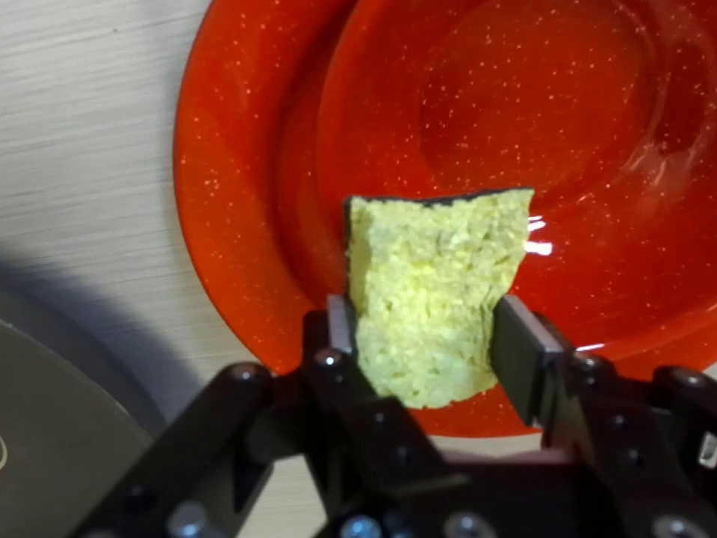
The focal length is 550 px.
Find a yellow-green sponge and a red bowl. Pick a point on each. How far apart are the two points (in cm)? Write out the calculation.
Yellow-green sponge: at (437, 276), depth ≈ 15.1 cm
Red bowl: at (534, 104), depth ≈ 21.0 cm
Difference in the image plane ≈ 8.2 cm
Depth difference = 21.0 − 15.1 = 5.9 cm
Total distance = √(difference in the image plane² + depth difference²) = √(8.2² + 5.9²) = 10.1 cm
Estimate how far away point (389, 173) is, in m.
0.219
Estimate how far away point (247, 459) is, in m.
0.117
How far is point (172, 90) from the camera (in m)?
0.218
